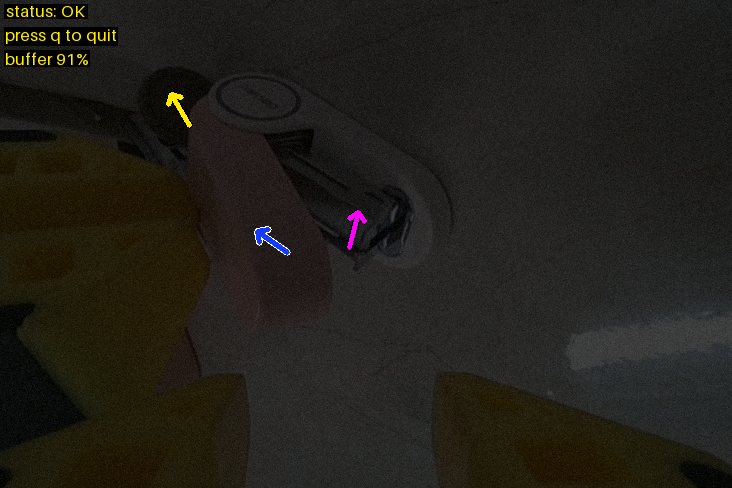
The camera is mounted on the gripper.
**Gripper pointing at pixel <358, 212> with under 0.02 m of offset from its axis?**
Yes

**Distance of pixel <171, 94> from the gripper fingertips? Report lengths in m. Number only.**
0.109

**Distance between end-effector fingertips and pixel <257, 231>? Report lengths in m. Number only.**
0.035

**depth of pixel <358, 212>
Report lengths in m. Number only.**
0.133

